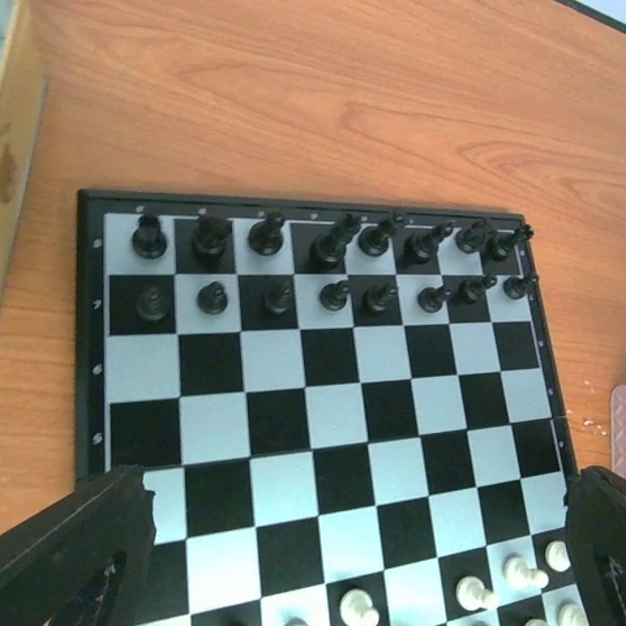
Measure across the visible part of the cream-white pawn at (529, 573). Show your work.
Physical size ~ 2.3 cm
Edge pixels: (504, 573), (545, 573)
Size in the image = 545 - 504 = 41 px
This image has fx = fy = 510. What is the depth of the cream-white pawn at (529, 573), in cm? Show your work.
Distance from the camera = focal length * physical size / size in the image = 510 * 2.3 / 41 = 28.6 cm
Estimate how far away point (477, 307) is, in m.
0.323
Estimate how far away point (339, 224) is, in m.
0.259
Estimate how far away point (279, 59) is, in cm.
33.9
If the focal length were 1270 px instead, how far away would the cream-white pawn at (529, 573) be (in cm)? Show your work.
Distance from the camera = focal length * physical size / size in the image = 1270 * 2.3 / 41 = 71.2 cm
